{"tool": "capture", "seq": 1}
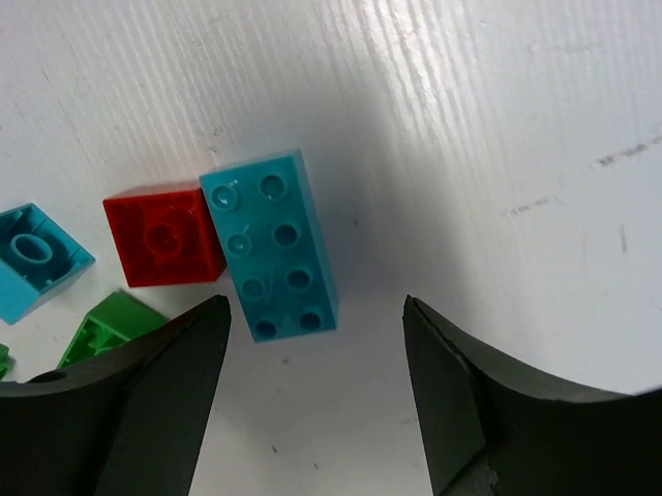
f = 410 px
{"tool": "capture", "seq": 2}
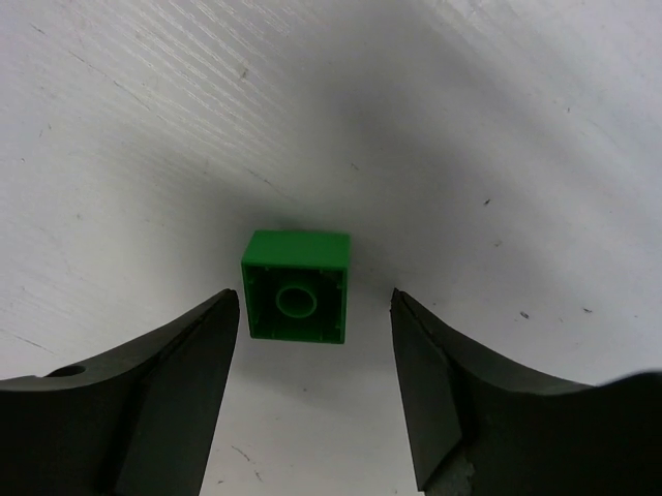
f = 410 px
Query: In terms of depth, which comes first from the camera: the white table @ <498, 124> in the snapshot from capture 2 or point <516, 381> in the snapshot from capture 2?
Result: Looks like point <516, 381> in the snapshot from capture 2.
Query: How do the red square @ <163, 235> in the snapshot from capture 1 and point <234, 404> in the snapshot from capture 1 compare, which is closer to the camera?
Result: The red square @ <163, 235> in the snapshot from capture 1 is closest.
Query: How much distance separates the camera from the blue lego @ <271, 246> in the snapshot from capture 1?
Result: I'd estimate 134 millimetres.
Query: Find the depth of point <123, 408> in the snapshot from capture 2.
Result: 67 millimetres from the camera.
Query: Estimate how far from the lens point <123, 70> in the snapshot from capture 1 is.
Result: Estimated at 135 millimetres.
